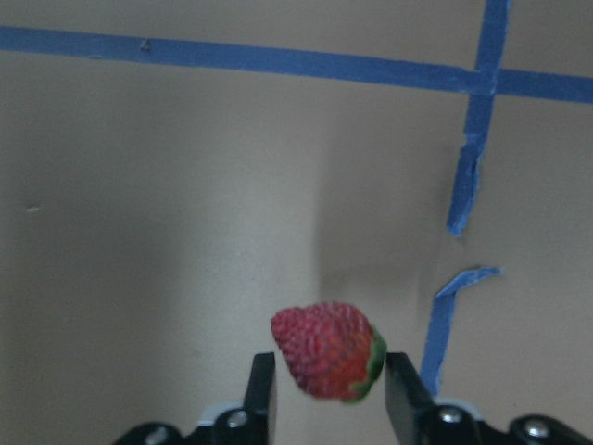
Q1. The spot at pixel (396, 129) is how far from the camera (centimeters)?
A1. 17.6 centimeters

Q2. The spot at pixel (47, 22) is how far from the camera (centimeters)?
A2. 17.9 centimeters

Q3. The spot at pixel (530, 425) is how far from the camera (centimeters)?
A3. 10.3 centimeters

Q4. The spot at pixel (468, 225) is how far from the camera (centimeters)?
A4. 18.0 centimeters

Q5. The spot at pixel (15, 207) is how far from the camera (centimeters)?
A5. 19.4 centimeters

Q6. The spot at pixel (477, 253) is how far from the camera (centimeters)?
A6. 18.2 centimeters

Q7. What distance is the spot at pixel (532, 159) from the camera at (centimeters)?
A7. 17.4 centimeters

Q8. From the spot at pixel (532, 159), how far is the spot at pixel (530, 425) (centimeters)?
A8. 11.0 centimeters

